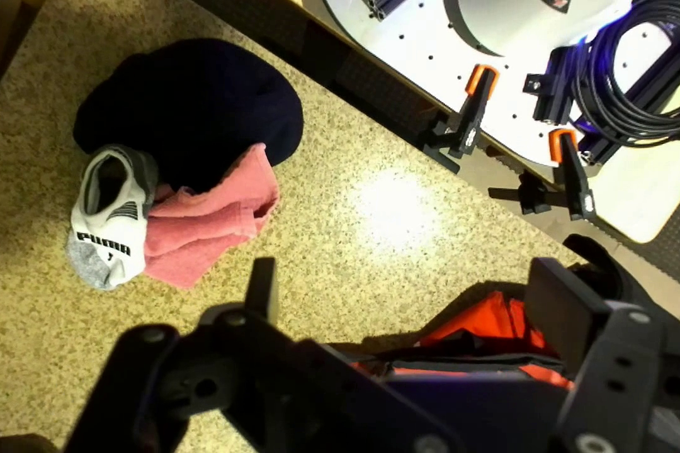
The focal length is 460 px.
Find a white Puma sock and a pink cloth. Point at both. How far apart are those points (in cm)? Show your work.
White Puma sock: at (111, 221), depth ≈ 42.3 cm
Pink cloth: at (208, 227), depth ≈ 46.9 cm
Offset in the image plane ≈ 7.9 cm
Depth offset = 46.9 - 42.3 = 4.6 cm
Straight-line distance = sqrt(offset in the image plane^2 + depth offset^2) = sqrt(7.9^2 + 4.6^2) = 9.1 cm
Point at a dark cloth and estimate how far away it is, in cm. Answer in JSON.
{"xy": [189, 107], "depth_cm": 41.7}
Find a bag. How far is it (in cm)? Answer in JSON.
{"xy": [479, 324], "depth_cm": 52.0}
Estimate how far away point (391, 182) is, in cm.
52.7
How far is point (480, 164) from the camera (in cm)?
100.0
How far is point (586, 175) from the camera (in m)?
0.513
